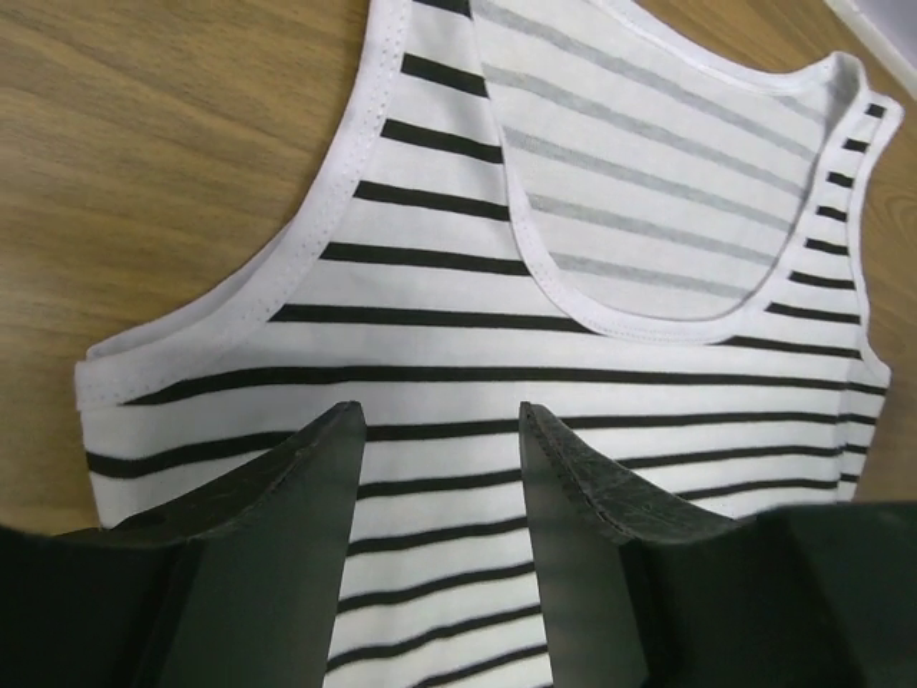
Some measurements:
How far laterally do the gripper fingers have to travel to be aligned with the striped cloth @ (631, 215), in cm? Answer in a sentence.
The left/right gap between the gripper fingers and the striped cloth @ (631, 215) measures 7.2 cm right.
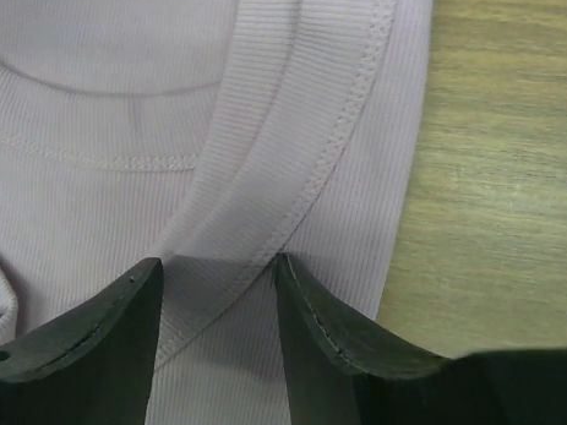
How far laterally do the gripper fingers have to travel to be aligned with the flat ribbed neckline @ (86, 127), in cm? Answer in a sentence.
The left/right gap between the gripper fingers and the flat ribbed neckline @ (86, 127) measures 4.4 cm left.
